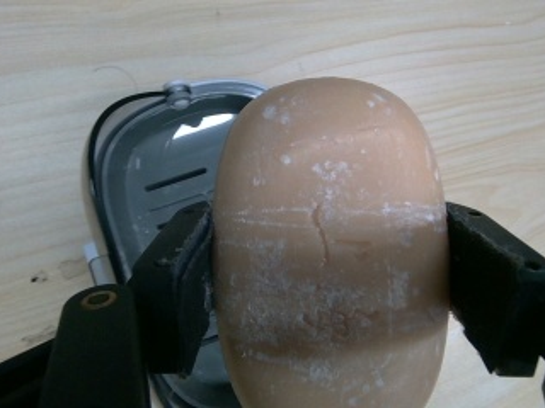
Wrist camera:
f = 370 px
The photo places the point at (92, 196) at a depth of 16.4 centimetres.
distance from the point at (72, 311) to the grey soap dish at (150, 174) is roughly 9.2 centimetres
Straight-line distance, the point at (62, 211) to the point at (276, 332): 13.0 centimetres.
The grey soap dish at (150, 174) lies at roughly 15.1 centimetres from the camera.
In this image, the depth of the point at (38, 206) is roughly 16.5 centimetres.
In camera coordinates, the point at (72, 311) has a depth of 6.5 centimetres.
